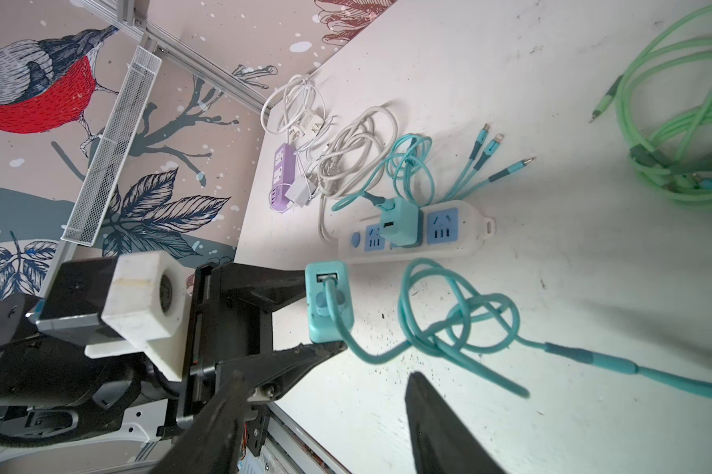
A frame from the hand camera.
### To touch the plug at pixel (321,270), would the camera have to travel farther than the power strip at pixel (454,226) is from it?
no

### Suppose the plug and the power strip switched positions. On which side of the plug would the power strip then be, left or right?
left

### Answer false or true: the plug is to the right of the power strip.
false

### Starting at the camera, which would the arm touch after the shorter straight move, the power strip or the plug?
the plug

